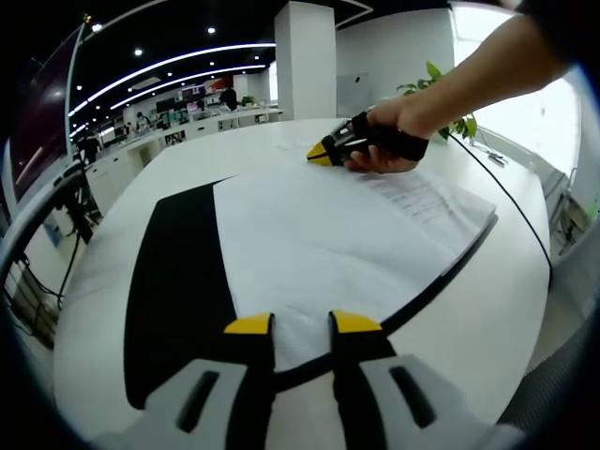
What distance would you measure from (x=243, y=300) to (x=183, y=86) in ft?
24.466

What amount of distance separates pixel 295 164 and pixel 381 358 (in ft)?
1.066

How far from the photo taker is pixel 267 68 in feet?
16.999

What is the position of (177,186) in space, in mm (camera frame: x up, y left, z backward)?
(75, 242, -324)

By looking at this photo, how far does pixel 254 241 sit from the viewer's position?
0.609 ft

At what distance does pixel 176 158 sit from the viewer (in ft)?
1.699

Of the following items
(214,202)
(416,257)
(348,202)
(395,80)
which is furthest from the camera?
(395,80)

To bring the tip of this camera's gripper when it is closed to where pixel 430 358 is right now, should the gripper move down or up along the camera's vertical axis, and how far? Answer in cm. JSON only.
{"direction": "down", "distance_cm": 3.0}

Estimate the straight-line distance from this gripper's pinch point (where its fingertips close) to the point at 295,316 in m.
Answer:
0.010

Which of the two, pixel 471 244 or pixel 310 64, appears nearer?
pixel 471 244

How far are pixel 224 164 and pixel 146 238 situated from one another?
0.251m

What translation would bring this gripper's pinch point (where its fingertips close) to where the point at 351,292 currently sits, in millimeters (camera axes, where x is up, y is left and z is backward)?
(10, -32, -18)

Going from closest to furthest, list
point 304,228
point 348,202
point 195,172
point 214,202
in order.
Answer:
point 304,228 → point 348,202 → point 214,202 → point 195,172

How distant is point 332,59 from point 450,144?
2.620 meters

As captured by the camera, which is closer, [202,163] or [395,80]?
[202,163]

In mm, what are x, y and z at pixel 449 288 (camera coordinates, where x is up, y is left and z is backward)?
(-55, -127, -129)

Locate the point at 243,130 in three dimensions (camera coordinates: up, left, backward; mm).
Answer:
(420, 263, -783)

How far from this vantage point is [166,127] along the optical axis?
4.059m

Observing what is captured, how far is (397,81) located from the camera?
2.033 metres

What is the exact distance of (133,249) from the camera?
0.591ft

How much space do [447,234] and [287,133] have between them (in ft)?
2.010

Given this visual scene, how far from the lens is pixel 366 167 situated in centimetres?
26.7

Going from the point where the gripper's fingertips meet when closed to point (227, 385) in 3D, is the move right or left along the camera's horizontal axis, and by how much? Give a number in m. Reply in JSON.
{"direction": "left", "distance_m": 0.029}

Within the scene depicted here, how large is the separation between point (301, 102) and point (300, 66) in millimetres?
578

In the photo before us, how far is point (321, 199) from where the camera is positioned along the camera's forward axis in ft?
0.782

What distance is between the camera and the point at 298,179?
28.8cm

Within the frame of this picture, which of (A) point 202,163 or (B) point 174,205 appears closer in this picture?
(B) point 174,205
